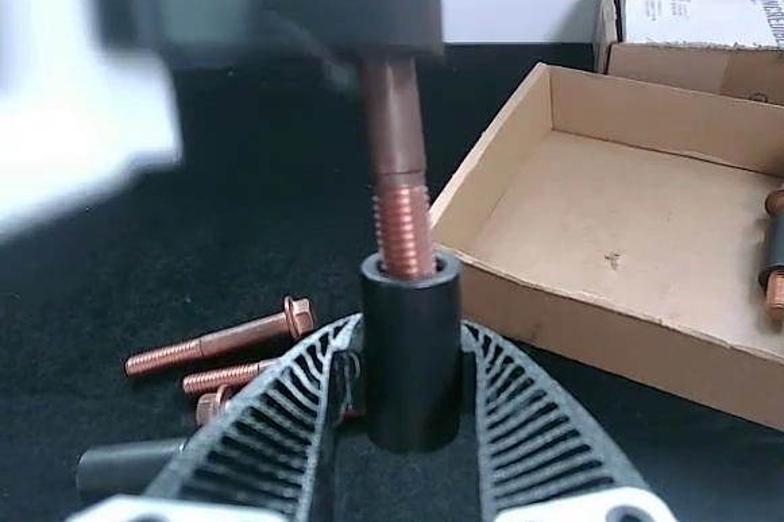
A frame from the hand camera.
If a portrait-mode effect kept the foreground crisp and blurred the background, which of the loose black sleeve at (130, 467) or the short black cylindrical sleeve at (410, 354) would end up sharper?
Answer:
The short black cylindrical sleeve
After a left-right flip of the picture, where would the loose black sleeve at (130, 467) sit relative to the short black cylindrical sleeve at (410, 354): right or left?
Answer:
Right
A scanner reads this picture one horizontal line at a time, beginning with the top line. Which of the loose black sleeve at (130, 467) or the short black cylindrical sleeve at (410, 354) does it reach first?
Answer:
The short black cylindrical sleeve
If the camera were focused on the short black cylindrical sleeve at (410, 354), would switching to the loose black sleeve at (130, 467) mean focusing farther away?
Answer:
Yes
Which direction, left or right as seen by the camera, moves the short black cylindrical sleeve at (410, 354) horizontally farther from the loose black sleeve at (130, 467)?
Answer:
Right
